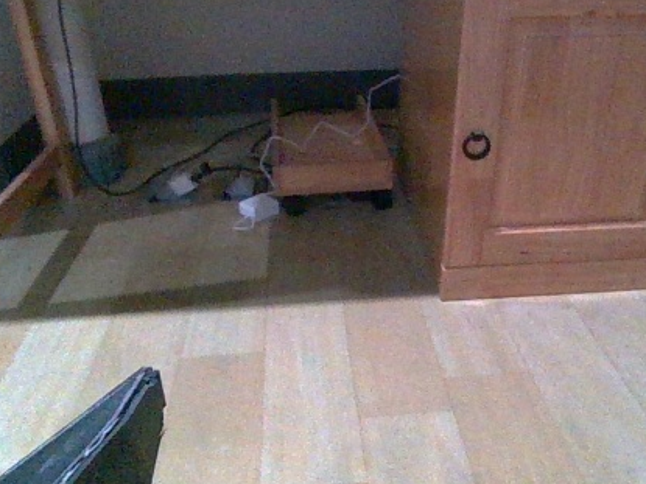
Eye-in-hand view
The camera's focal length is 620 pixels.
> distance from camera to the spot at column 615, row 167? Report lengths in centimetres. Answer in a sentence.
The distance from the camera to the spot at column 615, row 167 comes out to 94.0 cm.
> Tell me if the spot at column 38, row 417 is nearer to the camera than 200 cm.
yep
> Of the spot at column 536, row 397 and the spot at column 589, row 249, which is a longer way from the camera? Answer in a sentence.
Of the spot at column 536, row 397 and the spot at column 589, row 249, the more remote from the camera is the spot at column 589, row 249.
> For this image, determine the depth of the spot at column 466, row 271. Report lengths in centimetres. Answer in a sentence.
Seen from the camera, the spot at column 466, row 271 lies at a depth of 101.7 cm.
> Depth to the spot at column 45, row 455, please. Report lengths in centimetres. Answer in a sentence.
In camera coordinates, the spot at column 45, row 455 has a depth of 8.0 cm.
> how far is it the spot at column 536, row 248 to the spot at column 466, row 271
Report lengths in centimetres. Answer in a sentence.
The direct distance between the spot at column 536, row 248 and the spot at column 466, row 271 works out to 12.1 cm.
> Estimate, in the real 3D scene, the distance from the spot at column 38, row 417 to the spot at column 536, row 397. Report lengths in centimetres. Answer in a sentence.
The distance separating the spot at column 38, row 417 and the spot at column 536, row 397 is roughly 67.8 cm.
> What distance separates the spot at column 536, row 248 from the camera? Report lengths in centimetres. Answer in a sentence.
The depth of the spot at column 536, row 248 is 100.1 cm.
